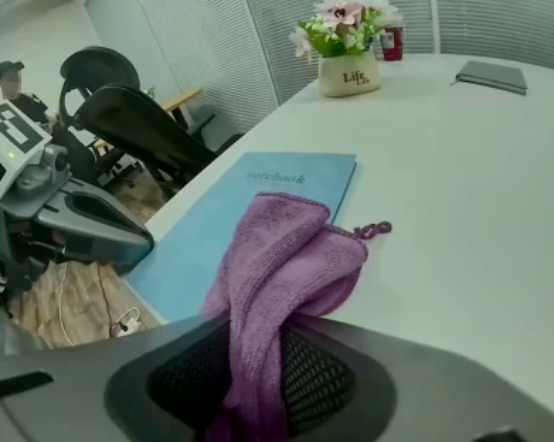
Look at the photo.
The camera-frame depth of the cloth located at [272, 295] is 3.8 inches.
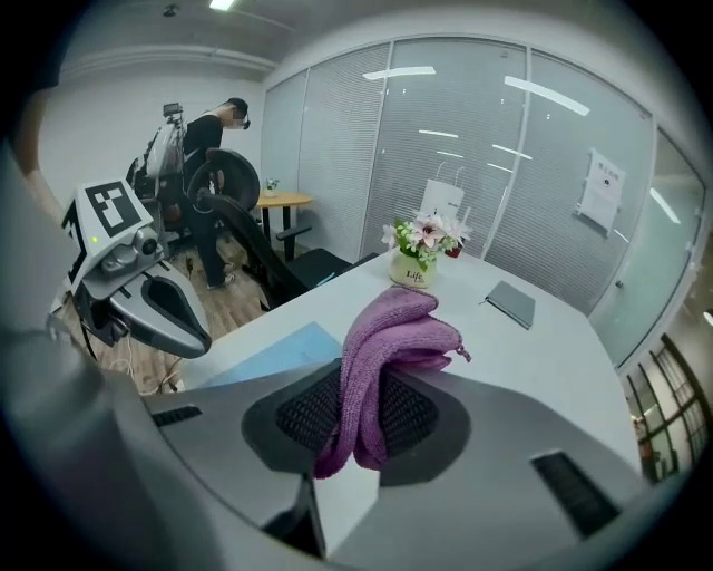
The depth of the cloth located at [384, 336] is 3.7 inches.
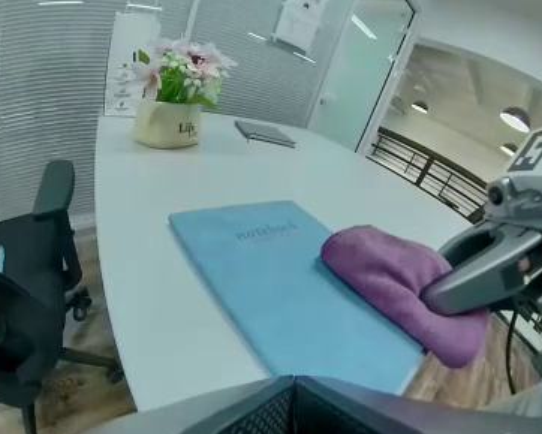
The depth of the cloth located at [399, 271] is 6.0 inches.
